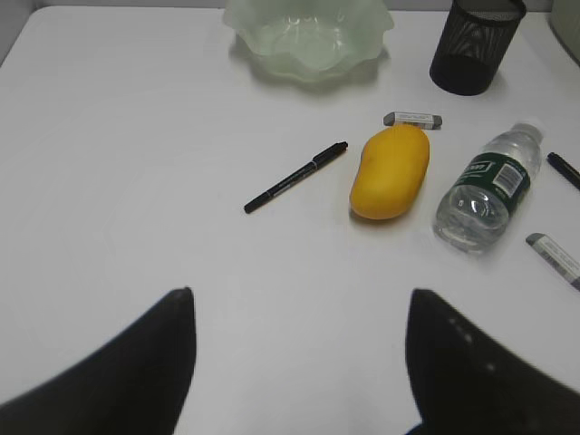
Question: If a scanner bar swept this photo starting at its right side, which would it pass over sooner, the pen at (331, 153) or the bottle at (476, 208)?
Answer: the bottle

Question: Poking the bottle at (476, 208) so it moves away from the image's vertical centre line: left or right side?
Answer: left

